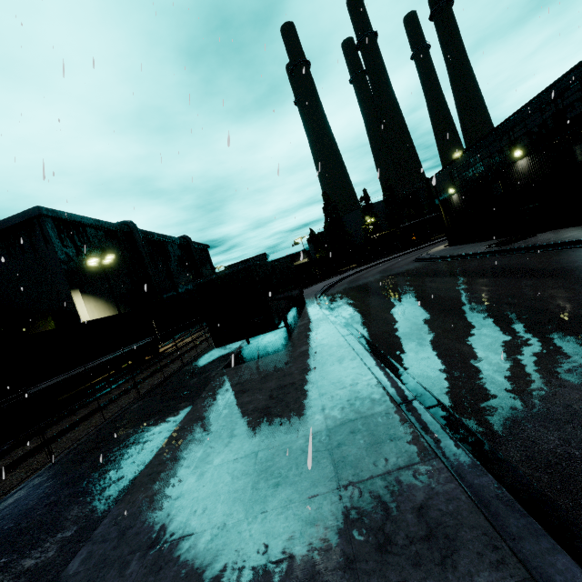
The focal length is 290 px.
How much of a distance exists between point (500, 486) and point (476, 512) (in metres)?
0.39

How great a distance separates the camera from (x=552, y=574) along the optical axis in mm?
2090

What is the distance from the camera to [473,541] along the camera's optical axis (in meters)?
2.50

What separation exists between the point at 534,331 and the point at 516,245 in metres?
14.4

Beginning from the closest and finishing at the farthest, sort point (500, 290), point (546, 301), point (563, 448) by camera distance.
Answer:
1. point (563, 448)
2. point (546, 301)
3. point (500, 290)

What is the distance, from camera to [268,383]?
823cm

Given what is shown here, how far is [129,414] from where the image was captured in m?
10.5

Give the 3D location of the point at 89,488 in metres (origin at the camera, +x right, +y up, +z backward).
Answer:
(-4.38, -4.30, -6.33)

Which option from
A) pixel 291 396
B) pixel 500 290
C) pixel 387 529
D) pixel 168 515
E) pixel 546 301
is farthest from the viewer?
pixel 500 290

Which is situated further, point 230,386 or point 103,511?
point 230,386

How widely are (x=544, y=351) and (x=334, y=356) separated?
4.74 meters

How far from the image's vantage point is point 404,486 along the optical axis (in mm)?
3291

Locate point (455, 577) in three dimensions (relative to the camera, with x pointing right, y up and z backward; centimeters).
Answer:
(129, -225, -229)

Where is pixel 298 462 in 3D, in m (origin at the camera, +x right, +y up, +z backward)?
(0.12, -2.55, -4.34)

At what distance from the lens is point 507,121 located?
19.5 meters

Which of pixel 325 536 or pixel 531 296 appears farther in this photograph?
pixel 531 296

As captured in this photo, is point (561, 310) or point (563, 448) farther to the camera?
point (561, 310)

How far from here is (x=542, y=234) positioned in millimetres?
18578

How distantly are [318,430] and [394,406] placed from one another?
135 cm

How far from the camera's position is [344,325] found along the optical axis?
13117mm

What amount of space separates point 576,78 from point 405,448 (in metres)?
21.0

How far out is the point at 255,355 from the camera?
12258 mm

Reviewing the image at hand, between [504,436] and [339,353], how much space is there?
507cm
